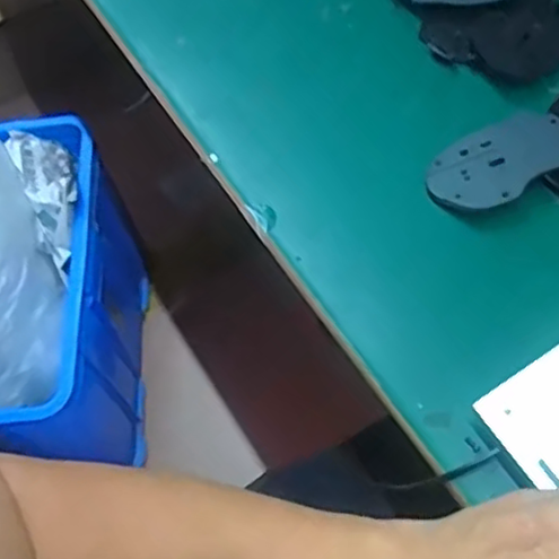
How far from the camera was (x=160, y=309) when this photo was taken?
140.9 cm

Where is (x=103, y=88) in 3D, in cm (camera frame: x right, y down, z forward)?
(-39.0, -42.9, 171.2)

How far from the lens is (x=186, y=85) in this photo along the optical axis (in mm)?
633

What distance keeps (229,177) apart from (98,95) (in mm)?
1236

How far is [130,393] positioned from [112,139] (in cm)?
71.9

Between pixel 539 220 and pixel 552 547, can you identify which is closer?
pixel 552 547

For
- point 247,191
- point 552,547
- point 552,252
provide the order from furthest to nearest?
point 247,191 → point 552,252 → point 552,547

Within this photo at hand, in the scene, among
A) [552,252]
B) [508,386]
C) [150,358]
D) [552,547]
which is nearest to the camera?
[552,547]

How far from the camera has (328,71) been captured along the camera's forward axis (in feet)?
2.041

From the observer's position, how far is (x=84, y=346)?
1072 mm

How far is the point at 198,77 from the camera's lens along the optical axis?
0.637 m

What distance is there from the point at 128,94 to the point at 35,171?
0.652m

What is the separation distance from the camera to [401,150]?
57.1 cm

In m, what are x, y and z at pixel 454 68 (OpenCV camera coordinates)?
(0.147, -0.175, 0.600)

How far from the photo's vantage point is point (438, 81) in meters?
0.601

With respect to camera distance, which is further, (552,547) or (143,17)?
(143,17)

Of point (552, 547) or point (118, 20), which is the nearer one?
point (552, 547)

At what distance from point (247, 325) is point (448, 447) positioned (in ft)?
3.259

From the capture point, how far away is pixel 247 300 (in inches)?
56.11

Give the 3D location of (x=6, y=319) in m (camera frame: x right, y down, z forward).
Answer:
(-0.351, 0.053, 0.992)

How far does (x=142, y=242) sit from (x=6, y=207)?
389mm

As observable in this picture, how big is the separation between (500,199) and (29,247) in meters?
0.753

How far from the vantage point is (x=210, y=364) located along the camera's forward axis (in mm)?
1429
